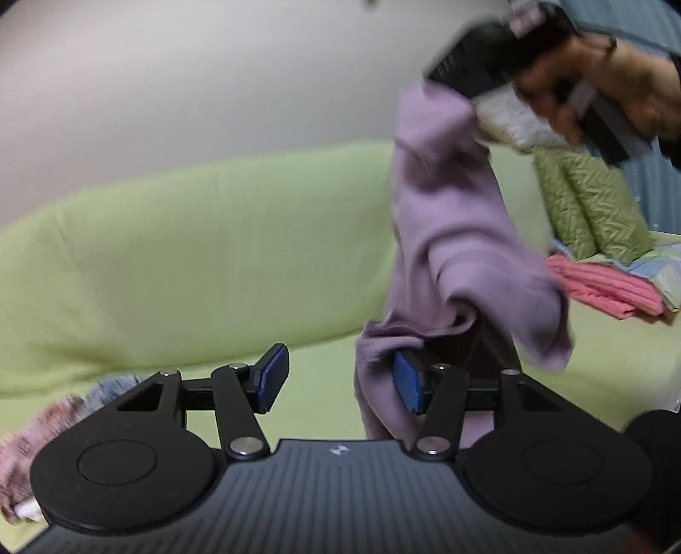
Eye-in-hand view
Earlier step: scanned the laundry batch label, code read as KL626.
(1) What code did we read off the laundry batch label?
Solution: The laundry batch label code was KL626.
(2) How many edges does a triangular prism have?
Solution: A triangular prism has nine edges.
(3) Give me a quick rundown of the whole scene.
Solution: A black gripper with blue fingertips faces a light green sofa, with a purple cloth hanging in front of it. At the upper right, a hand grips a black device by the top of the cloth. Patterned green cushions and folded fabrics sit on the right, with some crumpled cloth on the left.
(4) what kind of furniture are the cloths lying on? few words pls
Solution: A light green sofa
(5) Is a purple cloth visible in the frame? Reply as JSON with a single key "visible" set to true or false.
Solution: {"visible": true}
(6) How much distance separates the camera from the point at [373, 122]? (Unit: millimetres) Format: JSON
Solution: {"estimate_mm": 1061}
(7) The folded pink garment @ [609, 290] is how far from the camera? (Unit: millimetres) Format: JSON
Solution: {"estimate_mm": 642}
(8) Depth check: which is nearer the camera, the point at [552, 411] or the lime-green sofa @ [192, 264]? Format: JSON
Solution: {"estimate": "point at [552, 411]"}
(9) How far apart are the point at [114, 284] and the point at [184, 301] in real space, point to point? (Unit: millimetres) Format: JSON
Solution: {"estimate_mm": 188}
